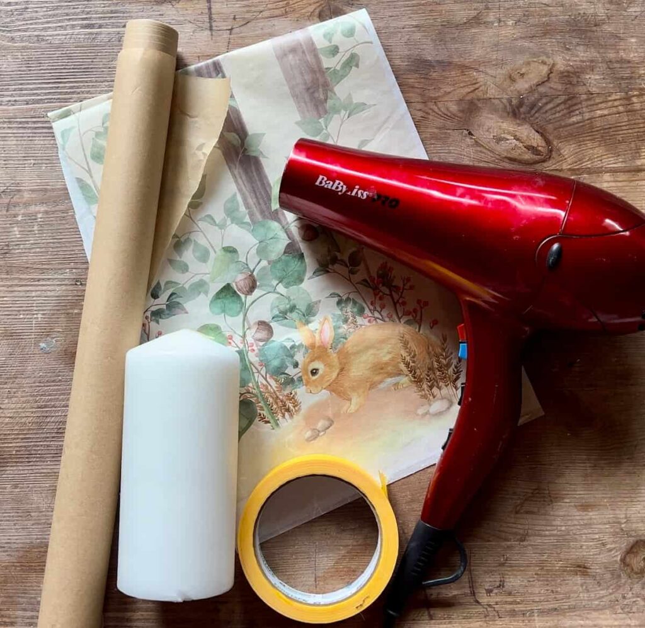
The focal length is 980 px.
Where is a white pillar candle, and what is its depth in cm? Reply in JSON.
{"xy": [179, 469], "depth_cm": 54.9}
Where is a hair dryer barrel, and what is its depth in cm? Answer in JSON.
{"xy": [434, 215], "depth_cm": 55.3}
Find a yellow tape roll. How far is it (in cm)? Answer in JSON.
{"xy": [332, 599], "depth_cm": 58.0}
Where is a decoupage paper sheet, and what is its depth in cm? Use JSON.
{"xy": [300, 266], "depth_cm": 61.2}
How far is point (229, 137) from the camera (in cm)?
61.5
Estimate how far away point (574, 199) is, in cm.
54.2
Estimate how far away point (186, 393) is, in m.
0.549
